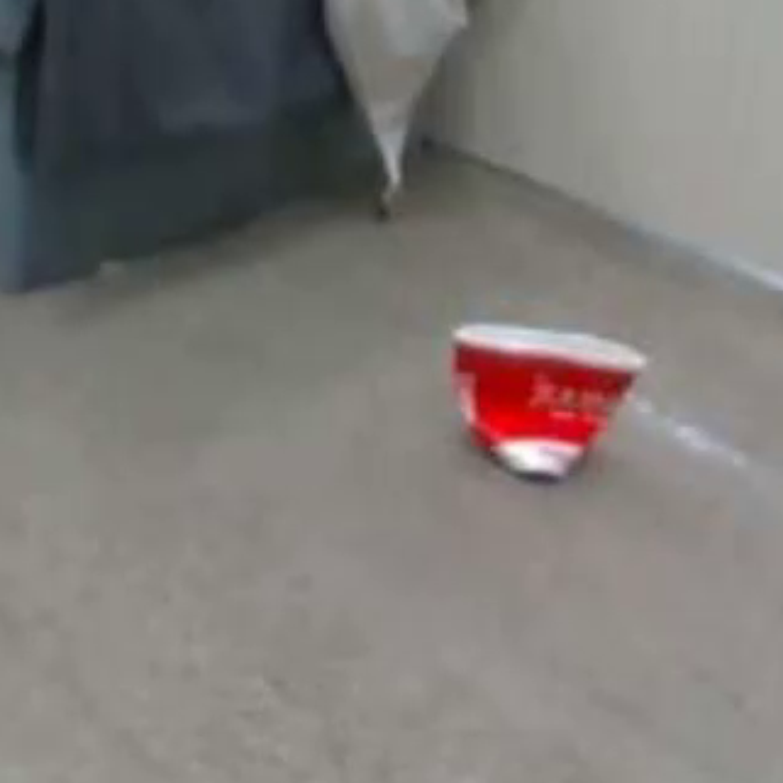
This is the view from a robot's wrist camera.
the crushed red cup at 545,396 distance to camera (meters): 0.951
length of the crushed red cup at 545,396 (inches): 5.0
